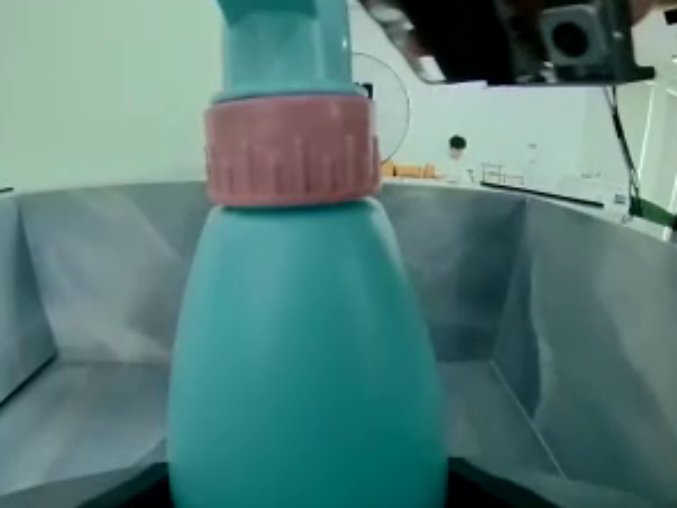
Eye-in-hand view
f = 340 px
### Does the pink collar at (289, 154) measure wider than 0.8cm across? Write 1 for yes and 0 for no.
1

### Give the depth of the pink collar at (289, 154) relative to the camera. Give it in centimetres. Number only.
5.3

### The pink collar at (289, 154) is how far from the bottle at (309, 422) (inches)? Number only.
1.7

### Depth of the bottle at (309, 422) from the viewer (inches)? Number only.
2.2

